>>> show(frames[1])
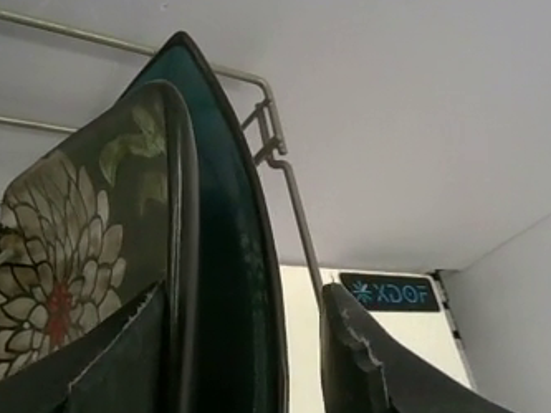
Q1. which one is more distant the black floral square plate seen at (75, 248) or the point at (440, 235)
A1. The point at (440, 235).

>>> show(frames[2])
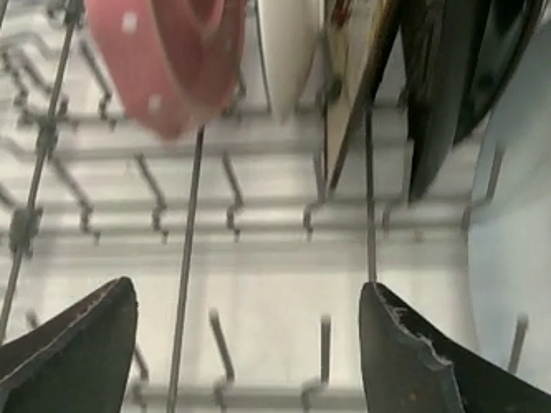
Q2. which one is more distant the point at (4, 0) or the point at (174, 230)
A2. The point at (4, 0).

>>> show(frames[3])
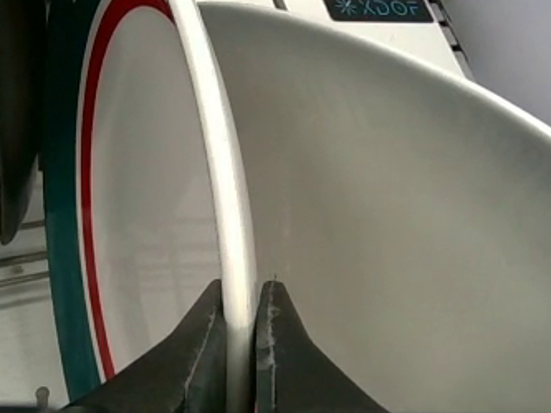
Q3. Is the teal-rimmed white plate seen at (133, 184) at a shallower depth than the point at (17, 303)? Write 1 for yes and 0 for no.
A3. 1

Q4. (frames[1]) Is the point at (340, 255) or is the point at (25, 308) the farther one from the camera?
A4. The point at (340, 255).

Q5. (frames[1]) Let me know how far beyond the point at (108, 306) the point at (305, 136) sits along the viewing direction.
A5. Around 187 mm.

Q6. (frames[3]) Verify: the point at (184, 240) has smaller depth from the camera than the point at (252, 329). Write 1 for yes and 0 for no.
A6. 0

